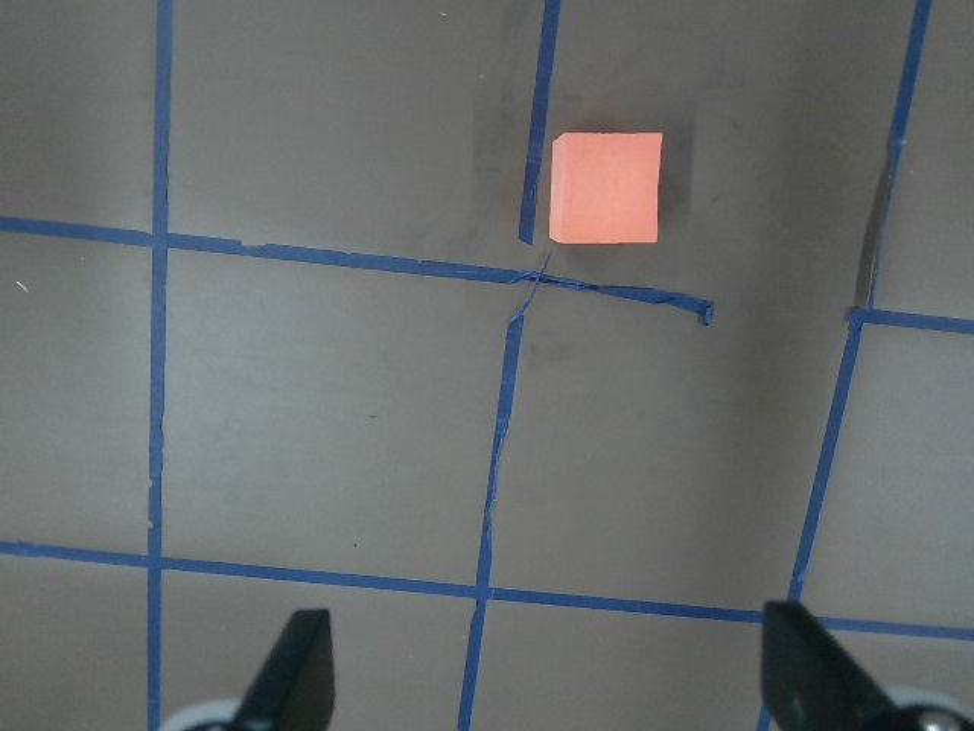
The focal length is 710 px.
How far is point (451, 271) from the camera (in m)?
0.48
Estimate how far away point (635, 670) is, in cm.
54.8
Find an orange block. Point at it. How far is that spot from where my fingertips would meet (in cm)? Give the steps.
Where the fingertips would meet: pixel (542, 622), depth ≈ 16.0 cm
Orange block: pixel (603, 171), depth ≈ 41.4 cm
Forward = object depth − fingertip depth = 41.4 − 16.0 = 25.4 cm
Right of the fingertips ≈ 5.5 cm
Down from the fingertips ≈ -17.3 cm
Straight-line distance = √(forward² + right² + down²) = √(25.4² + 5.5² + (-17.3)²) = 31.2 cm
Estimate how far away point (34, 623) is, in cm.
53.1
